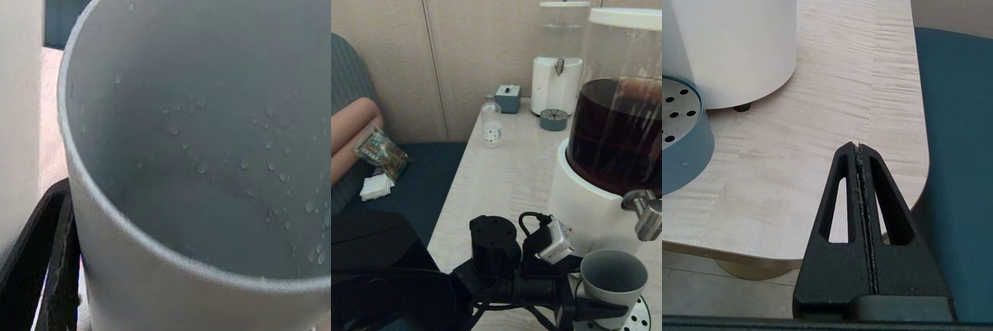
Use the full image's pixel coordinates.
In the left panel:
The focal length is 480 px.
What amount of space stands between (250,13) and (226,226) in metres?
0.07

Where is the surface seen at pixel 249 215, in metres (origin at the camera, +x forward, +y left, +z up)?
(0.146, -0.025, -0.015)

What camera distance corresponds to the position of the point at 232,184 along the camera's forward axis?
0.15 metres

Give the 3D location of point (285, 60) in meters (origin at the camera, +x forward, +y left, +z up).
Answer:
(0.117, -0.028, 0.025)

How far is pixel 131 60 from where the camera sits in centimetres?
11.6

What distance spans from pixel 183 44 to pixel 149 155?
3.9 cm

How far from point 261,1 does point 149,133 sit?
0.158 ft

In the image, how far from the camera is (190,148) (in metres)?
0.15

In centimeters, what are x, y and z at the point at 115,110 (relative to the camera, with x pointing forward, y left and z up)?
(12.4, 1.3, 1.4)

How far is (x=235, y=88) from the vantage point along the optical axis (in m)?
0.13

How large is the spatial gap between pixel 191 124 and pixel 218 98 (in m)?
0.01

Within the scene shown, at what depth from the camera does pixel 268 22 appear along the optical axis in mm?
114

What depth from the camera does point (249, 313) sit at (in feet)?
0.24

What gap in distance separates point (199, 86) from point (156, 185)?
0.128ft

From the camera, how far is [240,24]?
116 millimetres

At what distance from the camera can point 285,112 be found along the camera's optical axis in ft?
0.41

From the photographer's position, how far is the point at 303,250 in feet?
0.42

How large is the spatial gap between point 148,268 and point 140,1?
60 mm
